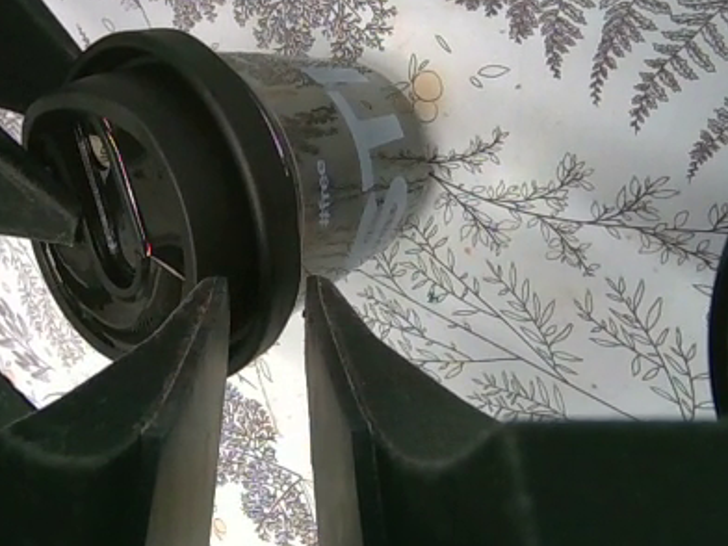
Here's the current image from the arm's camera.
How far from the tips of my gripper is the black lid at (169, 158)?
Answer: 33 millimetres
